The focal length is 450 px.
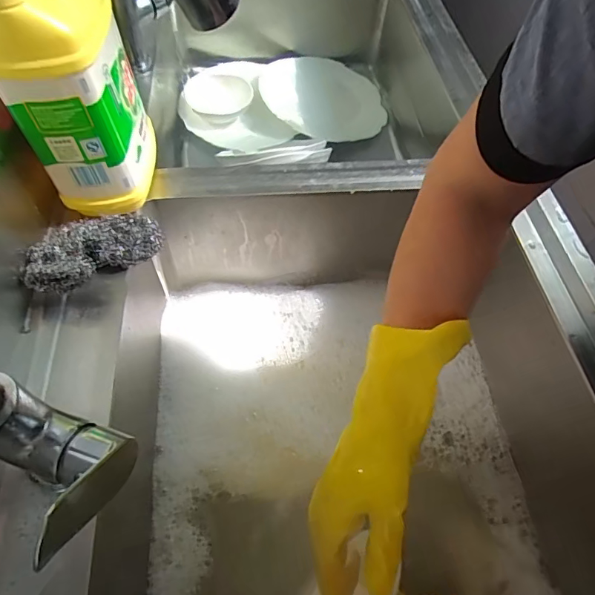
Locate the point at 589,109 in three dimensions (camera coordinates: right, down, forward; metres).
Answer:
(0.158, -0.102, 0.245)

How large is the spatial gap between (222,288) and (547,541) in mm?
479

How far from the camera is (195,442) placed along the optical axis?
20.77 inches

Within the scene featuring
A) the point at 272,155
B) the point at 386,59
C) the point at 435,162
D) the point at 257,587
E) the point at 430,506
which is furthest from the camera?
the point at 386,59

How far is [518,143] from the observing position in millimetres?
291

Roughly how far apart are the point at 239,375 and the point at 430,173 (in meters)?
0.354

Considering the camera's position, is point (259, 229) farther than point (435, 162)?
Yes

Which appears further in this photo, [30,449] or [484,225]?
[484,225]

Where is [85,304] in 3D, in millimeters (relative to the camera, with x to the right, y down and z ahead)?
(-202, 7, 433)

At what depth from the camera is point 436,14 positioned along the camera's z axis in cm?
74.6

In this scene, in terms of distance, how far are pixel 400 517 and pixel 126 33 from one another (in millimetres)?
607

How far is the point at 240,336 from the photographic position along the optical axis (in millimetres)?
613

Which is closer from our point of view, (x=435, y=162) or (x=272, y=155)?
(x=435, y=162)

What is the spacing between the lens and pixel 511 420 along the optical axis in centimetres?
55.2

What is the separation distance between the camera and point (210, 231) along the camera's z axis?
55.2cm

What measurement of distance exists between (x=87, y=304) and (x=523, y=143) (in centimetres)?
38.9

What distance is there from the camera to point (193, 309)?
24.26 inches

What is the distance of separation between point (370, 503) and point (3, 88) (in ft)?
1.413

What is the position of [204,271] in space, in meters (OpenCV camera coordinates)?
(-0.127, -0.035, 0.617)

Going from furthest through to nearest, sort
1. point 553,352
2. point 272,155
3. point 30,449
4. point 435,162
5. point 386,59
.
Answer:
1. point 386,59
2. point 272,155
3. point 553,352
4. point 435,162
5. point 30,449

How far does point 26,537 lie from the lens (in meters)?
0.318

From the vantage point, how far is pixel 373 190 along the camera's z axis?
1.711 ft

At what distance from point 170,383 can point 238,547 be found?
205 millimetres
